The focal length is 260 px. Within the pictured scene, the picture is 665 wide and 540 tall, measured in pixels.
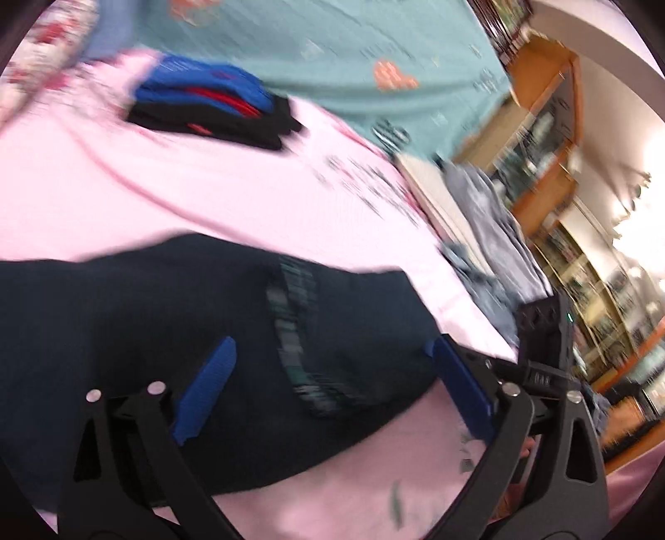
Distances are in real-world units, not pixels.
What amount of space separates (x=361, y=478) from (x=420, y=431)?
7.8 centimetres

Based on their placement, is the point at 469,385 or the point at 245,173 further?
the point at 245,173

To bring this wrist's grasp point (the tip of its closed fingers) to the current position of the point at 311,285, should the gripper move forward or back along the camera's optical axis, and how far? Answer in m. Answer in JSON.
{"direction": "forward", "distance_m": 0.064}

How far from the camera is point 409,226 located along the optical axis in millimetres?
553

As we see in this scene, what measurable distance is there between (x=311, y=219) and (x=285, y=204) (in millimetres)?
41

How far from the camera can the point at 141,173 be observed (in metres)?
0.21

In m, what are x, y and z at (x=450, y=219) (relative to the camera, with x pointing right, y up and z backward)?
(0.341, 0.129, -0.677)

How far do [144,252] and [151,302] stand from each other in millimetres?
42

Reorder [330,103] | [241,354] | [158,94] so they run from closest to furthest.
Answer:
[241,354] < [158,94] < [330,103]

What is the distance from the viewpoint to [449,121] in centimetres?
83.6

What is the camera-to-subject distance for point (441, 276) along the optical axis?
482 mm

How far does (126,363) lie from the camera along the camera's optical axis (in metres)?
0.10

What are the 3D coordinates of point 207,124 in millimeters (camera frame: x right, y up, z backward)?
(-182, 204, -303)

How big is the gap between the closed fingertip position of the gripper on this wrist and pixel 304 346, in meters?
0.05

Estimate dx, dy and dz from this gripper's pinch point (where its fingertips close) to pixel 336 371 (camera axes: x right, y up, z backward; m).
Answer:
(0.004, -0.042, -0.042)

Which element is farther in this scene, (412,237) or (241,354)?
(412,237)

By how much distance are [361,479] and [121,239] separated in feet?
0.83

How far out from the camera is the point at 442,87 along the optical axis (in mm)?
681

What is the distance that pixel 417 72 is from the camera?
60.7cm

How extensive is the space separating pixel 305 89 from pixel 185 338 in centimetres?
66.6

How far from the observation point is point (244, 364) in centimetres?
14.2

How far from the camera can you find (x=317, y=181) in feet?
1.39

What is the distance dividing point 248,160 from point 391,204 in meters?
0.35

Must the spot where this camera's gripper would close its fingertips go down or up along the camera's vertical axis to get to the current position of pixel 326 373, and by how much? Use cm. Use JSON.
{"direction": "down", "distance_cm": 4.1}

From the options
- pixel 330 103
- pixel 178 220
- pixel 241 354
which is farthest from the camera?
pixel 330 103

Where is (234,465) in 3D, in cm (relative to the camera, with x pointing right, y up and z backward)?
(-5.2, -10.7, -9.7)
